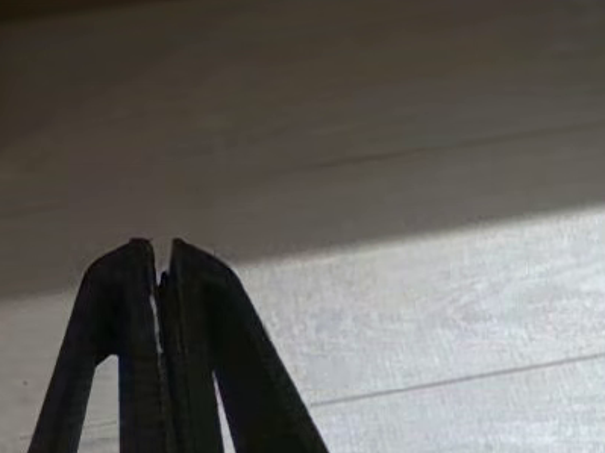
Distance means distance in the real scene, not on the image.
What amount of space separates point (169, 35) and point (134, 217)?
188 millimetres

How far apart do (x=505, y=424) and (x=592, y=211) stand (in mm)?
203

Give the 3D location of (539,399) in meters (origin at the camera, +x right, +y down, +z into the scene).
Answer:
(0.170, 0.130, 0.782)

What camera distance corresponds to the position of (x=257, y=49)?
2.916ft

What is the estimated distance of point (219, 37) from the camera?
2.911 feet

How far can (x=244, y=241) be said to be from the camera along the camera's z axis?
795 millimetres

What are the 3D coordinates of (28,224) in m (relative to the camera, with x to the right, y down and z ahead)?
(-0.217, -0.003, 0.769)

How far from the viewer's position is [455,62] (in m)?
0.92

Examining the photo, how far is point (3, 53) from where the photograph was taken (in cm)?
84.0

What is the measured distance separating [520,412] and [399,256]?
0.15 metres

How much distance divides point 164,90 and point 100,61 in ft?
0.20

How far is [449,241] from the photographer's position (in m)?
0.83

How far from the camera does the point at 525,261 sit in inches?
32.94

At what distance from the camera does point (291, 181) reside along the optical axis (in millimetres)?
833

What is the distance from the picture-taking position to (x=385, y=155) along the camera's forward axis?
86.0 centimetres

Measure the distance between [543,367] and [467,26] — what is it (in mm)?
317

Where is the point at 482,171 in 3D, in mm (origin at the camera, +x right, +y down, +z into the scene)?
(141, -43, 870)
